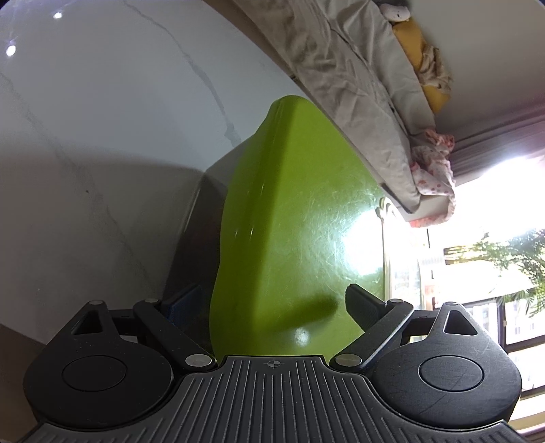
farther from camera: the white marble table near (102, 136) than the lime-green plastic box near (290, 218)? Yes or no?
yes

The point at (395, 200) to the lime-green plastic box near (290, 218), how far?
approximately 60.3 inches

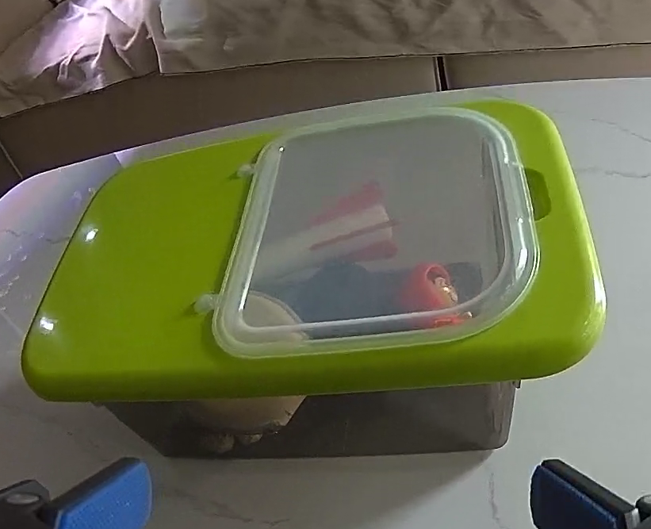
The hatch near (377, 243) to the lid near (163, 259), how far?
approximately 5.8 inches

